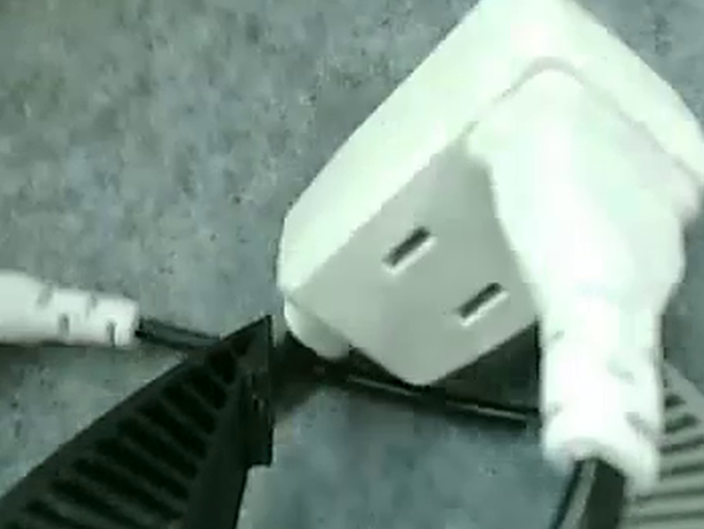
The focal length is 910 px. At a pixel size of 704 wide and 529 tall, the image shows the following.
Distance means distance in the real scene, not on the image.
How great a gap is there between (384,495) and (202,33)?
8.1cm

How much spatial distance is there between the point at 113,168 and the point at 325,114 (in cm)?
3.8

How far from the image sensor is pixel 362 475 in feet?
0.440

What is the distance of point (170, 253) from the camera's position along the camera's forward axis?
0.148 meters

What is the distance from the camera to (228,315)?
0.143m

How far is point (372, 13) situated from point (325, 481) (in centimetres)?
7.3

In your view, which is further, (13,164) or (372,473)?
(13,164)

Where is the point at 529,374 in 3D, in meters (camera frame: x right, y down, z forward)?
(0.025, 0.015, 0.130)

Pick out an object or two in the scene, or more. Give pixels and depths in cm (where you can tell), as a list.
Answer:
- white cord boot (579,279)
- white outlet socket (418,249): 10.5 cm

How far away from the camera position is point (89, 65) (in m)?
0.158

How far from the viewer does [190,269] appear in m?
0.146

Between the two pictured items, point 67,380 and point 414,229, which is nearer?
point 414,229

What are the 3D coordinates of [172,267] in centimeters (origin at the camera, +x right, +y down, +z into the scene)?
(-2.9, 0.1, 14.7)

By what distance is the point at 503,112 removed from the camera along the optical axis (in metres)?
0.095

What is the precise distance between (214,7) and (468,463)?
0.085m

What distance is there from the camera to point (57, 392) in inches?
5.88

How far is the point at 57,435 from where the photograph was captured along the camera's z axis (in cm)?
14.8
